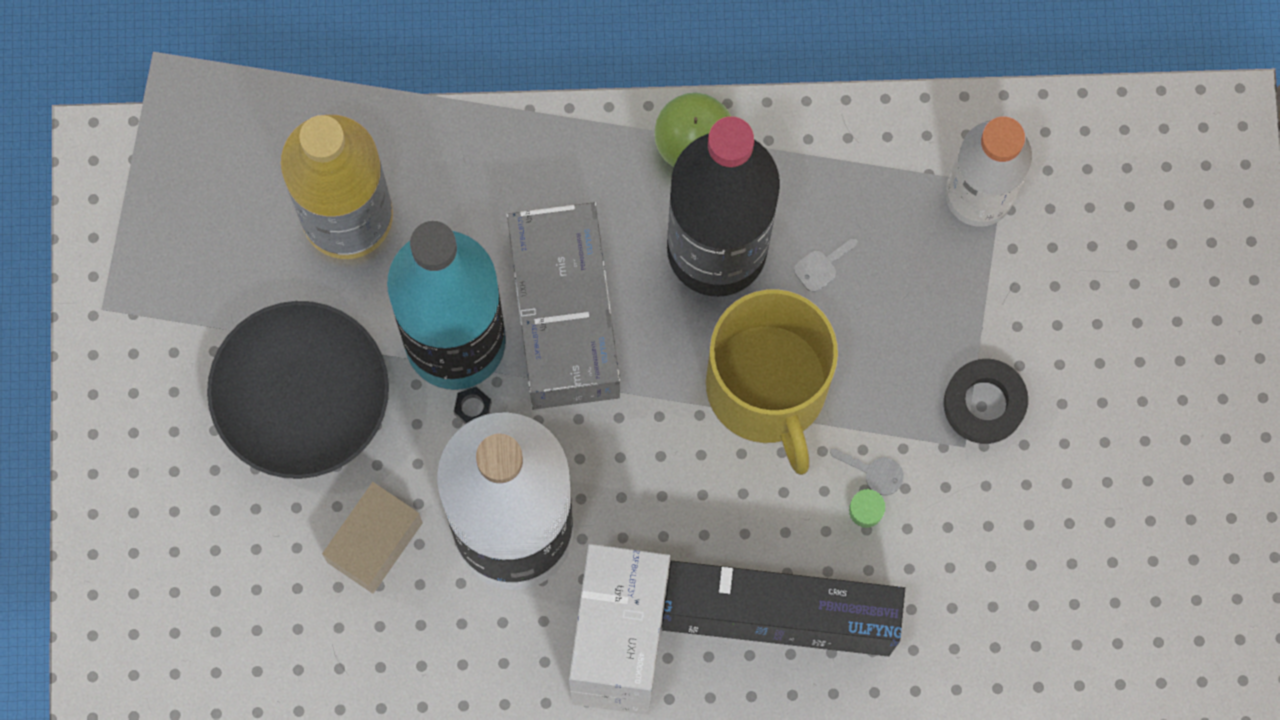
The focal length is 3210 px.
> Does the gap between the lens and the spot at pixel (960, 494) exceed 1 meter?
yes
> Distance of the nut at (466, 396) relative to the spot at pixel (926, 591) (meters)?
0.37 meters
> Estimate how far from the lens the bottle at (447, 307) is. In meters, please.
2.18 meters
> please estimate depth for the spot at pixel (619, 396)
In meters, please.
2.38 meters
